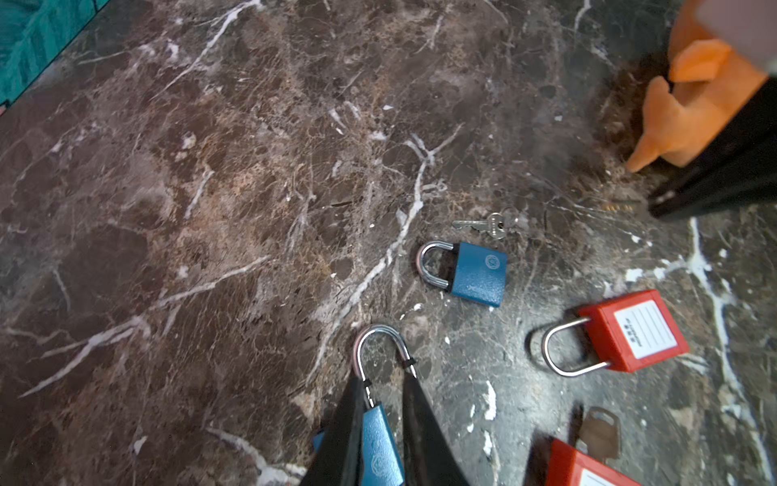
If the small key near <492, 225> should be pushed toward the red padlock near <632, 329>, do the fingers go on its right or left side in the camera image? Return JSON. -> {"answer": "left"}
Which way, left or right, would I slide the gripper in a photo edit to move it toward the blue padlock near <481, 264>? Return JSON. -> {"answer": "right"}
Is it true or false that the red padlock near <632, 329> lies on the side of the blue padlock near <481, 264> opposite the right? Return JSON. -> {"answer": "false"}
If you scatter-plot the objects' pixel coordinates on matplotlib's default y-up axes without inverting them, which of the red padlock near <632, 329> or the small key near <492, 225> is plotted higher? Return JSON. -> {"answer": "the red padlock"}
